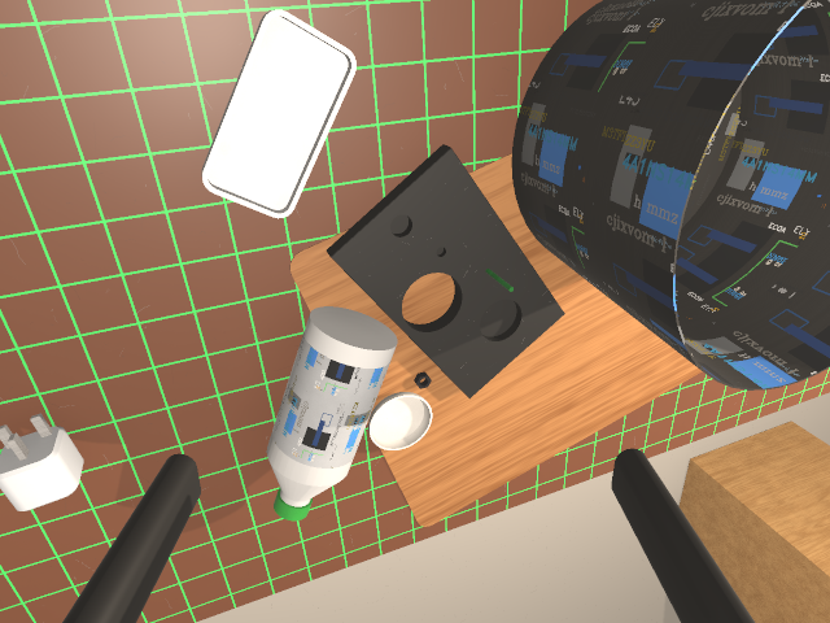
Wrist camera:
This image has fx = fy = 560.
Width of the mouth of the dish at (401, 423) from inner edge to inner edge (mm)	56
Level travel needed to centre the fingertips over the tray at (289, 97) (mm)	47
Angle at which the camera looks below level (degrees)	56
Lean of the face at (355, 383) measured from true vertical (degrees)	88
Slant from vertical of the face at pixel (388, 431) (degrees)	90
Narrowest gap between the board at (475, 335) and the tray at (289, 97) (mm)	42
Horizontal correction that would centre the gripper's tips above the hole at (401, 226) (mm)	102
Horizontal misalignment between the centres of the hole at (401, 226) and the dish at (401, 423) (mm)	186
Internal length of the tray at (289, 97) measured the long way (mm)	112
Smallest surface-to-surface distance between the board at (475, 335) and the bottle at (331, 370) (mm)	7
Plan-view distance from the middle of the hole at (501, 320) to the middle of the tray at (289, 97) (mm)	246
